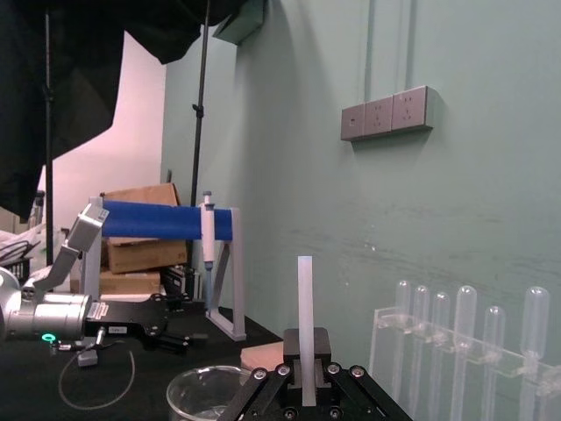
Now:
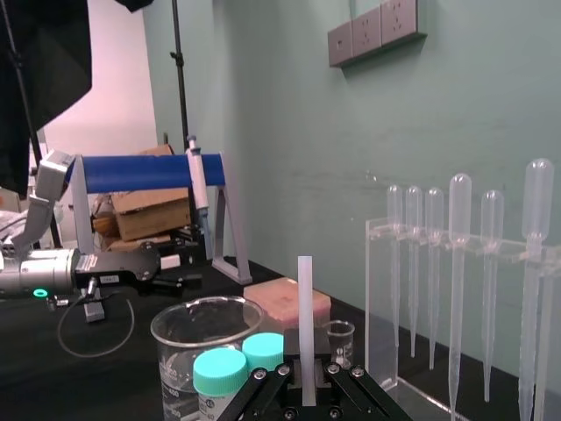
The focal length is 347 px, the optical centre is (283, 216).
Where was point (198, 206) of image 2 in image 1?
[204, 259]
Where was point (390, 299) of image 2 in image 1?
[391, 386]
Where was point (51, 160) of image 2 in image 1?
[88, 214]
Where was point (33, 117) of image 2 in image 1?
[52, 147]
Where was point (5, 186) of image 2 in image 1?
[9, 208]
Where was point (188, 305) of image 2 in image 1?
[199, 371]
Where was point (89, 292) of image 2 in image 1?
[98, 342]
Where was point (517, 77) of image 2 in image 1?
[512, 179]
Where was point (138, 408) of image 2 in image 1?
out of view
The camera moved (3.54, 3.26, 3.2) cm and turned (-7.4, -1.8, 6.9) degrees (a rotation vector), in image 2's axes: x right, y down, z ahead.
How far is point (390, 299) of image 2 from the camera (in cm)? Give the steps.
Same point in image 1: (391, 386)
Lens distortion: small
With the camera's turn undone = (391, 386) rotated by (7.4, 1.8, -6.9) degrees = (414, 321)
Parallax in x = 414 - 390 = 24 px
Pixels from centre = 414 - 283 = 131 px
Depth = (focal length * move right - pixels from centre * move ahead) / parallax = (347 * 3.54 - 131 * 3.2) / 24 = (1228.38 - 419.2) / 24 = 809.18 / 24 = 33.7 cm
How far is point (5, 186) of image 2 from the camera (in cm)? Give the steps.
Same point in image 1: (9, 208)
Lens distortion: small
With the camera's turn undone = (9, 208) rotated by (7.4, 1.8, -6.9) degrees = (23, 196)
Parallax in x = 23 - 5 = 18 px
Pixels from centre = 23 - 283 = -260 px
Depth = (focal length * move right - pixels from centre * move ahead) / parallax = (347 * 3.54 - (-260) * 3.2) / 18 = (1228.38 - (-832)) / 18 = 2060.38 / 18 = 114.5 cm
